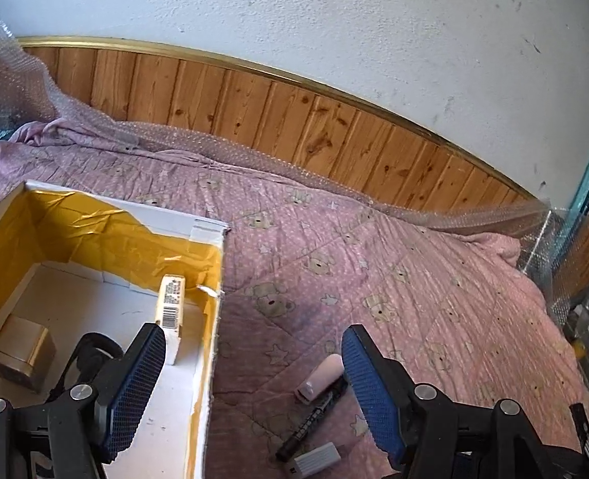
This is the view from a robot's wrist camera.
The 3D distance between the pink bedspread at <407, 267> and the spot at pixel <468, 231> comes to 37.7 centimeters.
Between the spot at pixel <421, 37> and the spot at pixel <472, 143>, the greater distance from the camera belongs to the spot at pixel <472, 143>.
The range from the camera to the spot at pixel <242, 244> is 47.3 centimeters.
